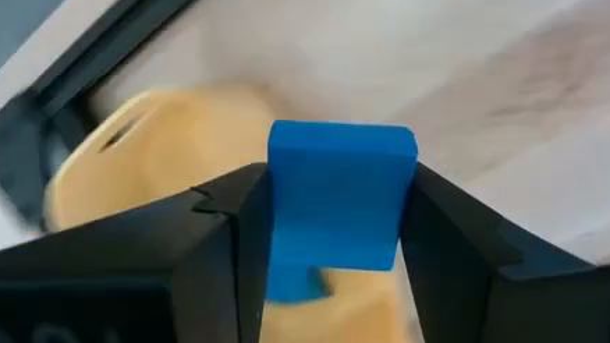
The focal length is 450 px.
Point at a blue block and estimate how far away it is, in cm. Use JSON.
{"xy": [341, 165], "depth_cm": 9.8}
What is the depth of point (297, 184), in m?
0.101
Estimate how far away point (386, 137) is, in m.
0.101
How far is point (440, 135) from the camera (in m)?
0.199
